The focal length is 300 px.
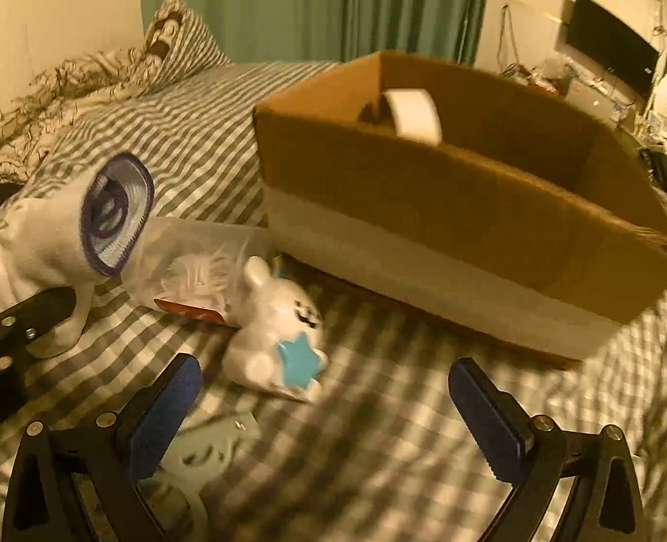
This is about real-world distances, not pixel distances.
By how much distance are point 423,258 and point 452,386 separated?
0.178ft

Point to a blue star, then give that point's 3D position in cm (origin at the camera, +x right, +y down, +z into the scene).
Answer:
(299, 362), at (-1.5, 4.1, 13.1)

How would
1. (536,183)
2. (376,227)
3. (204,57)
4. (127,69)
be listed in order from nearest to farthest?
(536,183), (376,227), (127,69), (204,57)

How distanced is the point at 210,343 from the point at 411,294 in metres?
0.12

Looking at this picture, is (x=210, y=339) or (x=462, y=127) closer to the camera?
(x=210, y=339)

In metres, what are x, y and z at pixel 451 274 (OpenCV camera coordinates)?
(0.050, 0.002, 0.121)

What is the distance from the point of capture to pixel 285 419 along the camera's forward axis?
0.442 ft

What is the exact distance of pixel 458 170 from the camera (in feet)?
0.29

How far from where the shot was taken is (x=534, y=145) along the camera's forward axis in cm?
20.4

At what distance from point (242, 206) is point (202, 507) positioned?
215 millimetres

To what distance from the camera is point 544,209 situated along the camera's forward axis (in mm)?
80

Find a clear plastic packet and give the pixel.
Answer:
(196, 261)

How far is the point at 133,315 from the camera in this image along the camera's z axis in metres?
0.16

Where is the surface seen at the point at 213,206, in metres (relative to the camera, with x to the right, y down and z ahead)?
(-0.101, -0.055, 0.236)

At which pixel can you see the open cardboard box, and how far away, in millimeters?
(447, 218), 103 millimeters

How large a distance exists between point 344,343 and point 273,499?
0.308 ft

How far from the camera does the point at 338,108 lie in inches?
7.02

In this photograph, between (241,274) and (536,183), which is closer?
(536,183)

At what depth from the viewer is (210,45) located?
0.51 meters

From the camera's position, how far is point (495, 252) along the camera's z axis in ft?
0.34
